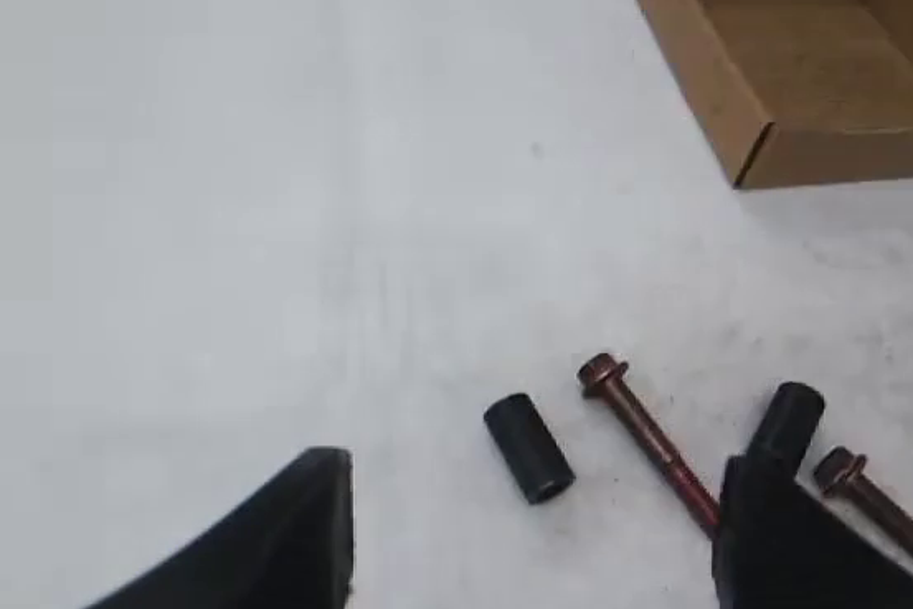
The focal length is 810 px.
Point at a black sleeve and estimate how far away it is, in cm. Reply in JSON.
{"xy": [529, 448], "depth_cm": 26.7}
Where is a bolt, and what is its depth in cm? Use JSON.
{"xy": [648, 441], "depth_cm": 28.2}
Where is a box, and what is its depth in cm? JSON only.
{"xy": [834, 55], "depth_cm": 45.5}
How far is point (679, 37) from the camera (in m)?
0.41
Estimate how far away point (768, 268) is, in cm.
35.2
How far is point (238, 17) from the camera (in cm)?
39.0
